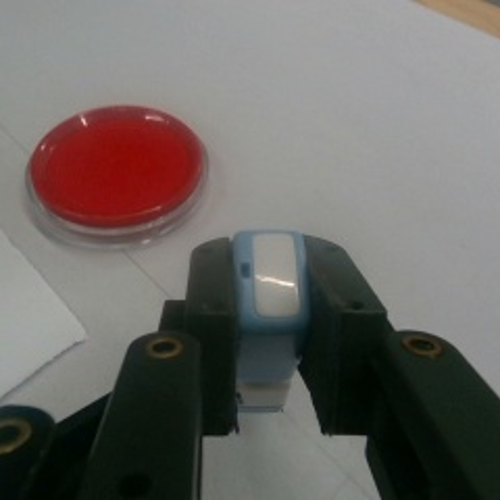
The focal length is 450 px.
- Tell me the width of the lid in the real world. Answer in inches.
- 3.0 inches
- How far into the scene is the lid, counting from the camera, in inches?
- 7.7 inches
